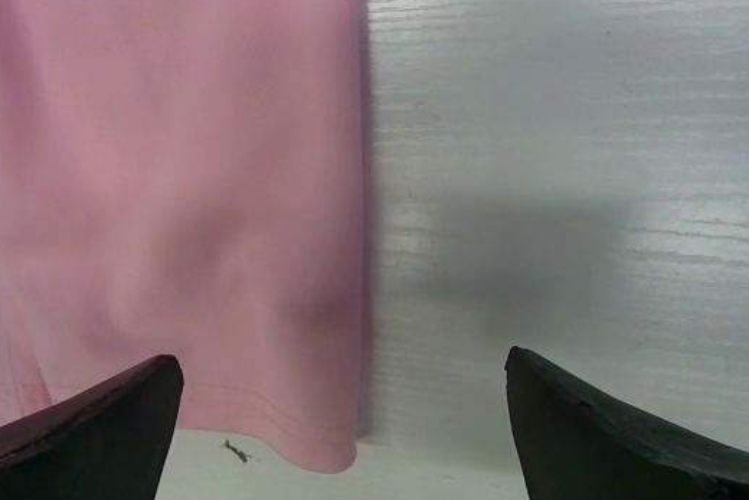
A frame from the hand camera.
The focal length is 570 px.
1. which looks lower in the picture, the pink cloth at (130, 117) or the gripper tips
The gripper tips.
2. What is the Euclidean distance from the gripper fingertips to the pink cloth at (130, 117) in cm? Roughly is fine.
About 11 cm.
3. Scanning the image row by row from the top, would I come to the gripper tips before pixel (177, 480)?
Yes.
